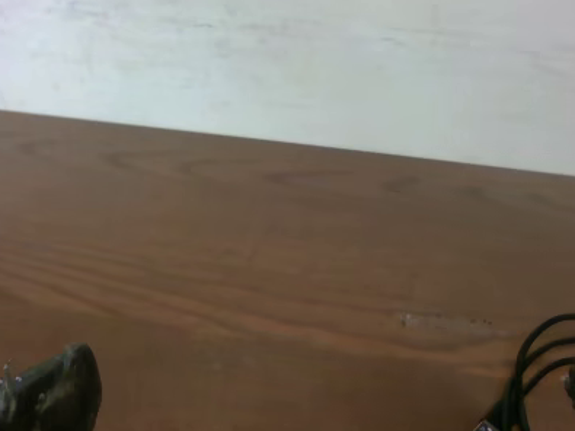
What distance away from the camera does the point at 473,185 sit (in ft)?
1.768

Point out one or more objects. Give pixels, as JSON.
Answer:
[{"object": "black cords", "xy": [549, 367]}]

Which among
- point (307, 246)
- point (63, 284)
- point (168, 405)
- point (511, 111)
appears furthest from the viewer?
point (511, 111)

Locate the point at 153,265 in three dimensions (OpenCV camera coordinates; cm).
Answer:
(-11.0, 4.2, 40.1)

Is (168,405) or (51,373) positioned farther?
(168,405)

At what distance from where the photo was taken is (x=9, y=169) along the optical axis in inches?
21.45

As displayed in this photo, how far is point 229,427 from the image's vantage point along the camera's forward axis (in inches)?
10.79

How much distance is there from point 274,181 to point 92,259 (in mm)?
209

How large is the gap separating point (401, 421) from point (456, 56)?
1.394 ft

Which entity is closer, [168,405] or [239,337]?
[168,405]

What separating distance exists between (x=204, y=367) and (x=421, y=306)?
16.8 cm

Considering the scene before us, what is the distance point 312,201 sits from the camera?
49.7 cm

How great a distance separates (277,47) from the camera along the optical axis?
22.79 inches

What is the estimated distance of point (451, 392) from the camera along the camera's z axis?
0.293 meters

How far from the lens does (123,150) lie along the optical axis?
1.950 ft

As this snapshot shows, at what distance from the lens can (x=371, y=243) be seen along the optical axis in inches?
17.02

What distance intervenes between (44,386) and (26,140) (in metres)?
0.616

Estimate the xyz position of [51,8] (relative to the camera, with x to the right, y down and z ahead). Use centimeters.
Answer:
(-29.6, -26.2, 62.0)
